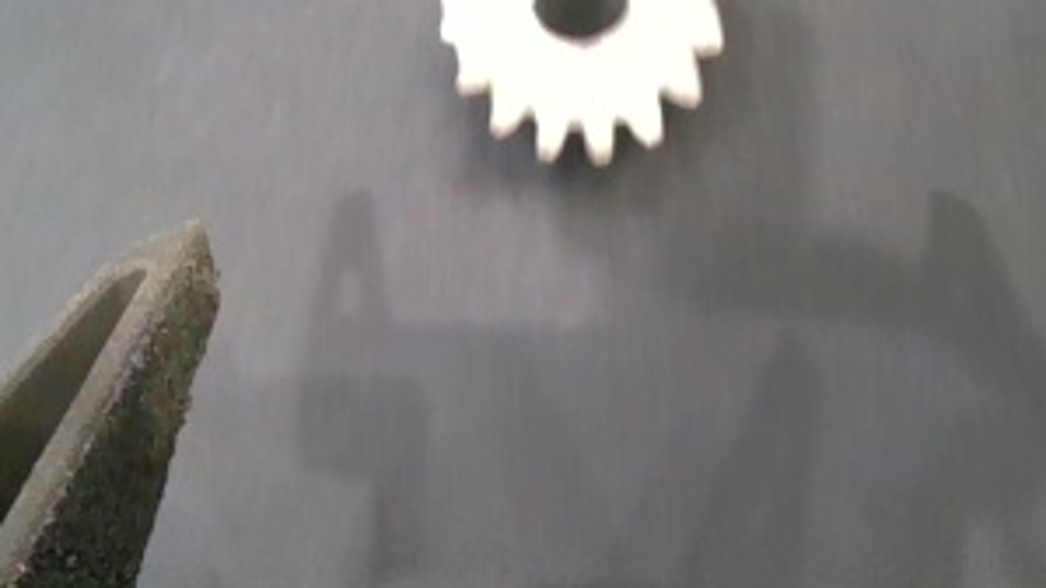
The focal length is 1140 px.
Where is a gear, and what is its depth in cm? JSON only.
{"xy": [582, 33], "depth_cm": 18.8}
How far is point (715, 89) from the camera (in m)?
0.20
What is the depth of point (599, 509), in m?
0.21
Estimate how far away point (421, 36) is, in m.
0.20
